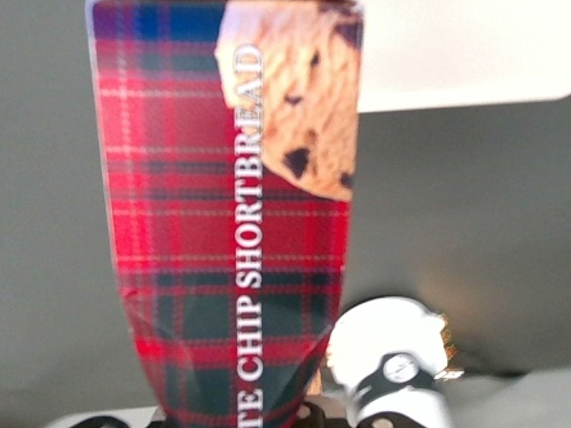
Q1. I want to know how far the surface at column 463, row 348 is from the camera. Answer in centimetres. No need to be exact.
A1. It's 81 centimeters away.

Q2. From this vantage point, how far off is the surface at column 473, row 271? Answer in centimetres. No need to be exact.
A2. The surface at column 473, row 271 sits about 69 centimeters away.

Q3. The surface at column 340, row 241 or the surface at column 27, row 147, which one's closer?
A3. The nearer one is the surface at column 340, row 241.

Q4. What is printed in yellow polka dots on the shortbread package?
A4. No polka dots; it has a tartan pattern.

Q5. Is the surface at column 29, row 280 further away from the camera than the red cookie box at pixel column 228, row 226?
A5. Yes.

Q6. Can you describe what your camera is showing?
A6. A red and dark tartan package of chip shortbread with a cookie pictured on it is held close to the camera above a grey surface, with a white-and-black object at the lower right.

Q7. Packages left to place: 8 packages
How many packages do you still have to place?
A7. I still have 8 packages to place.

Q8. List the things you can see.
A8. Tartan shortbread package, white-and-black object, white panel, grey surface.

